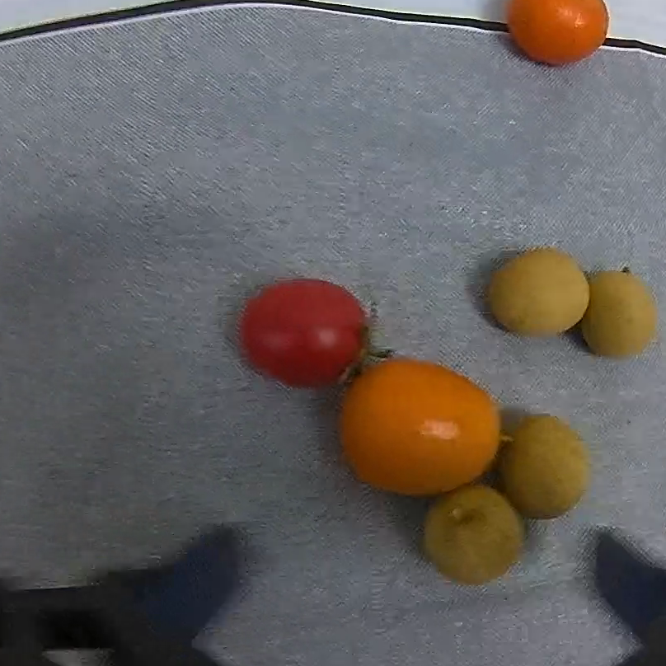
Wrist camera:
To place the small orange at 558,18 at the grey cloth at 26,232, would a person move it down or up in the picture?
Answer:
down
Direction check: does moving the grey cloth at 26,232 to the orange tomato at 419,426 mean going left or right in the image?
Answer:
right
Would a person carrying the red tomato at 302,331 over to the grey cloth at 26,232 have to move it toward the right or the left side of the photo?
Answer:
left
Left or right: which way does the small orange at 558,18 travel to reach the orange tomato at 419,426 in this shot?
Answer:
left
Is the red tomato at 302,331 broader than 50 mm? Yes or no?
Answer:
no
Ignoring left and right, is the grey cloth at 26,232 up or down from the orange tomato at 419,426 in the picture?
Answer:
up
